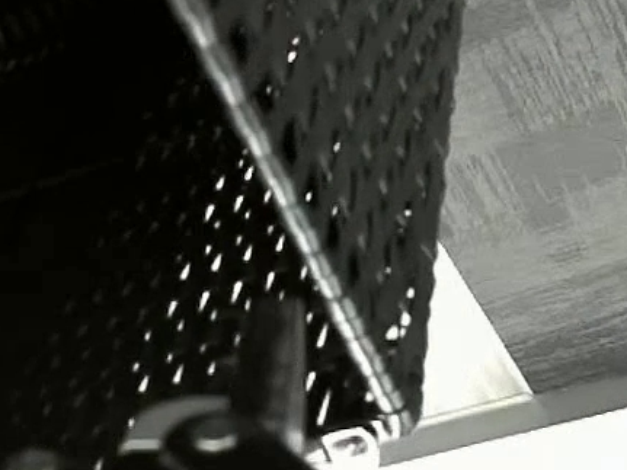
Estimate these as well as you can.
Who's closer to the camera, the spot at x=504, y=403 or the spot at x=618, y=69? spot at x=618, y=69
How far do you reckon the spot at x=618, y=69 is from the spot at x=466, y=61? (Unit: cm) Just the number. 21
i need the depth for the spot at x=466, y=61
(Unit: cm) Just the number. 149
